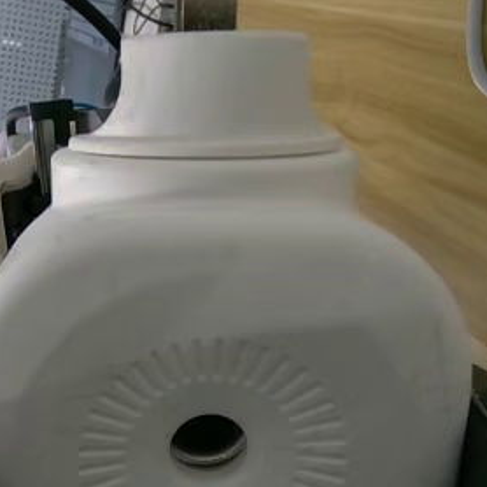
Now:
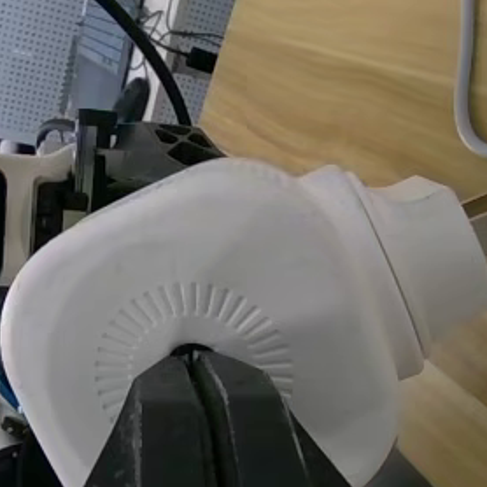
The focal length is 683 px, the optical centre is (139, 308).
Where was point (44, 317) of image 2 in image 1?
moved
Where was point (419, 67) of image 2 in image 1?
[426, 14]
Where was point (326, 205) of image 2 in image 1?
moved
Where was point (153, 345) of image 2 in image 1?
moved
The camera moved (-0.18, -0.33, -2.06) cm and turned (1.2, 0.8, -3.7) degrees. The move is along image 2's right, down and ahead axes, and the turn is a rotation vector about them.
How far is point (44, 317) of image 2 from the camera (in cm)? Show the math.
Same point in image 1: it moved, so can't triangulate
Estimated depth ≈ 11.1 cm
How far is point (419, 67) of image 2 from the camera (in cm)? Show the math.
Same point in image 1: (426, 14)
Lens distortion: too large to triangulate
Estimated depth ≈ 43.0 cm
